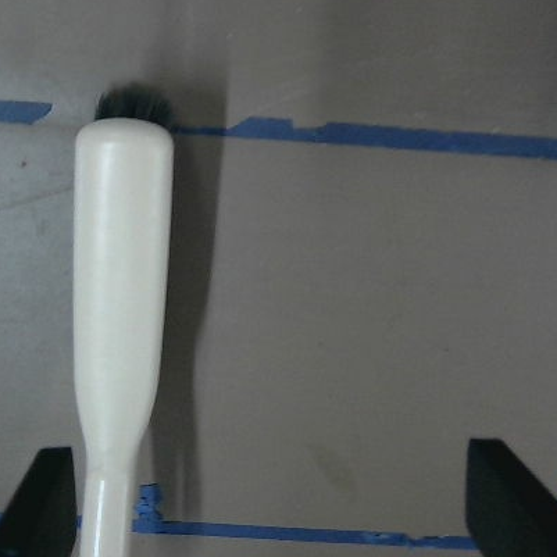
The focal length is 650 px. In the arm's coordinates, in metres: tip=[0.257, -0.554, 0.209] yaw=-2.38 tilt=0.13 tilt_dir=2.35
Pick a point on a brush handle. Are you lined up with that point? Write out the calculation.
Brush handle: pixel (124, 154)
Where the gripper would land: (238, 240)
Gap right in the image ~ -0.051 m
Gap up in the image ~ 0.058 m
Image right, in the arm's axes = (cos(yaw), sin(yaw)) = (cos(-2.38), sin(-2.38)) = (-0.724, -0.690)
Image up, in the arm's axes = (-sin(yaw), cos(yaw)) = (0.690, -0.724)
Move = gap right * image right + gap up * image up = -0.051 * (-0.724, -0.690) + 0.058 * (0.690, -0.724) = (0.077, -0.007) m
Target = tip + move = (0.257, -0.554) + (0.077, -0.007) = (0.334, -0.561) m
Length of the move = sqrt(0.077**2 + (-0.007)**2) = 0.077 m
Lined up (within 0.02 m)? 0.077 >= 0.02, so no
